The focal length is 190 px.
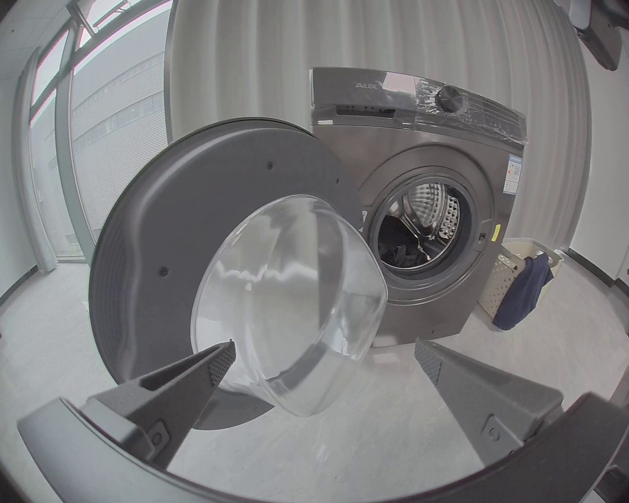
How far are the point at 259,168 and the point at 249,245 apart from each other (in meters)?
0.073

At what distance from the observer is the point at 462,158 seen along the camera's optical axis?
0.357m

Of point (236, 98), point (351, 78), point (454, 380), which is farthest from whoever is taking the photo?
point (236, 98)

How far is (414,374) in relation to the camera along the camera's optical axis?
564mm

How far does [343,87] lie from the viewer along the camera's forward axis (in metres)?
0.299

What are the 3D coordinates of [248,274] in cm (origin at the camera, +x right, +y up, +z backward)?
(-6.5, -2.3, -18.4)

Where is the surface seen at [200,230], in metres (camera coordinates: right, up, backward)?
(-0.089, 0.016, -0.138)

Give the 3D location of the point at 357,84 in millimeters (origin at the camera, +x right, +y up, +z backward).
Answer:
(82, 329, -297)

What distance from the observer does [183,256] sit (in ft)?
0.430

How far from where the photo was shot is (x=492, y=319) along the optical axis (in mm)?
702

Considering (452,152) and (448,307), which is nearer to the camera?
(452,152)

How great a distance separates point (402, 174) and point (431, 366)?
416 mm

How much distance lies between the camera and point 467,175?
37.9cm

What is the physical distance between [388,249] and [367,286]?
0.412 metres

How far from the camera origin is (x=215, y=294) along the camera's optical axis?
16.1cm

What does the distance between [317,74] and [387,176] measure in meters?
0.261

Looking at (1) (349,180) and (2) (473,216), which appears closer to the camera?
(1) (349,180)

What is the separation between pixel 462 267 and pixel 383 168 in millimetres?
408

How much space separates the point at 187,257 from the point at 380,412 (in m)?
0.663

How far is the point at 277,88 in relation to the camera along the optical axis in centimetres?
68.6

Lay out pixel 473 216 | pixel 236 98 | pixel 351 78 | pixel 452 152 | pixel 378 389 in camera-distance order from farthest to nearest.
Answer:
1. pixel 236 98
2. pixel 378 389
3. pixel 473 216
4. pixel 452 152
5. pixel 351 78

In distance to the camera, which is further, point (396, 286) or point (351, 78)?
point (396, 286)

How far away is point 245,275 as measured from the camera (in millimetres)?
182
